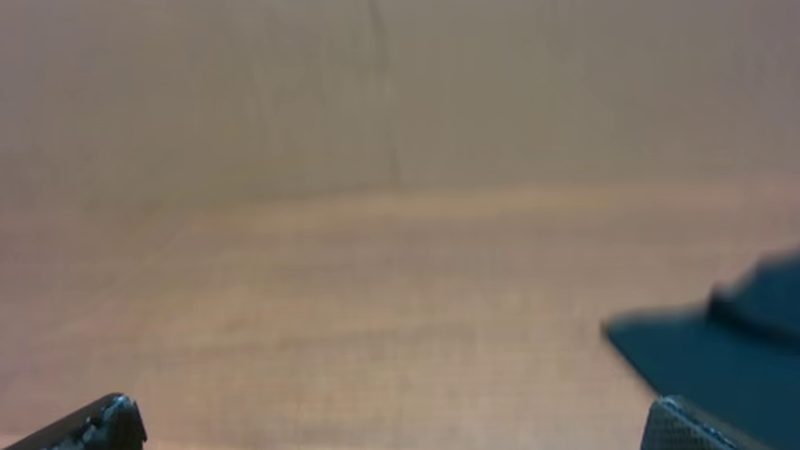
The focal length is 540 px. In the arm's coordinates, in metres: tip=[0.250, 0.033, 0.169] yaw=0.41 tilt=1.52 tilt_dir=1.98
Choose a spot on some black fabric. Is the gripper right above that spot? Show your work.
Black fabric: at (797, 356)
Spot straight below the gripper: below the image
Error right in the image ≈ 0.234 m
Error up in the image ≈ 0.193 m
Image right, in the arm's axes = (cos(yaw), sin(yaw)) = (cos(0.41), sin(0.41)) = (0.917, 0.399)
Image up, in the arm's axes = (-sin(yaw), cos(yaw)) = (-0.399, 0.917)
Move = error right * image right + error up * image up = 0.234 * (0.917, 0.399) + 0.193 * (-0.399, 0.917) = (0.138, 0.270) m
Goal = tip + move = (0.250, 0.033) + (0.138, 0.270) = (0.388, 0.303) m
Distance to move = sqrt(0.138^2 + 0.270^2) = 0.303 m
Lined up (within 0.02 m)? 0.303 >= 0.02, so no
